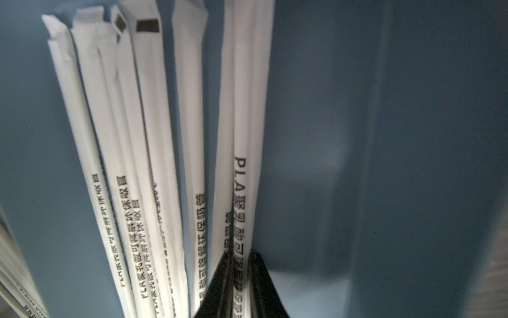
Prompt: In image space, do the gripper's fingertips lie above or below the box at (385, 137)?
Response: below

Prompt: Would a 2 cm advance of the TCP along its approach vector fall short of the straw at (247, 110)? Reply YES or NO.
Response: NO

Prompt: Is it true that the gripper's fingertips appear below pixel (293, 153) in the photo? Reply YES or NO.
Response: YES

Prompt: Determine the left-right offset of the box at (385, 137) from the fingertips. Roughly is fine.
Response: right by 5 cm

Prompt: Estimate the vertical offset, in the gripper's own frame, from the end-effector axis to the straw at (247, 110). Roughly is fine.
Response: up by 7 cm

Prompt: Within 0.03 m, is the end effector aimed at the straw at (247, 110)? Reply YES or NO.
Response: NO

